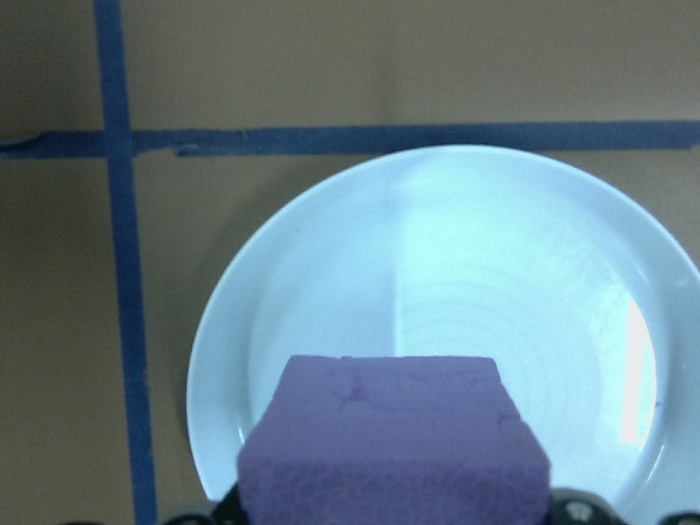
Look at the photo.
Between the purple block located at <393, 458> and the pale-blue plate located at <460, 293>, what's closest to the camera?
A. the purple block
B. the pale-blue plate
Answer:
A
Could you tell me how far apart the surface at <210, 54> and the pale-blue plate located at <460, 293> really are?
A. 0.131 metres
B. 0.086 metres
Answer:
A
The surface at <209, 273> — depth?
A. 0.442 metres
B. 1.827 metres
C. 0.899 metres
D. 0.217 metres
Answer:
D
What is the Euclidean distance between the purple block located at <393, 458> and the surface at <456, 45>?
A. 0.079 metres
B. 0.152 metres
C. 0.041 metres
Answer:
B
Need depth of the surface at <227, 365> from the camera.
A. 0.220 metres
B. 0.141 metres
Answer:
A
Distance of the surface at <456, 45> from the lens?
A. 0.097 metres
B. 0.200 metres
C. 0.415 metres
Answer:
B
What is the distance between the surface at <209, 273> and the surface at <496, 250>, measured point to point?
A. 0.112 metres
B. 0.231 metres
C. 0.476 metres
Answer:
A
